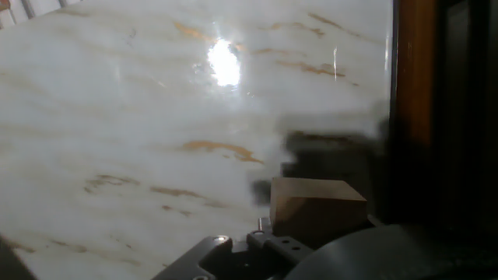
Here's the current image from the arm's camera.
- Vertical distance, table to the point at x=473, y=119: 2.2 centimetres.
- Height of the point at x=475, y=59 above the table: 2.2 centimetres.
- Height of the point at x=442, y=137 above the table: 1.9 centimetres.
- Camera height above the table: 46.8 centimetres.
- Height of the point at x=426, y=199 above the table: 1.8 centimetres.
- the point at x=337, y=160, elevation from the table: 0.0 centimetres.
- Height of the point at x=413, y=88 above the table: 2.0 centimetres.
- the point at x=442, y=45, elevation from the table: 1.8 centimetres.
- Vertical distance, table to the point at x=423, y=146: 1.9 centimetres.
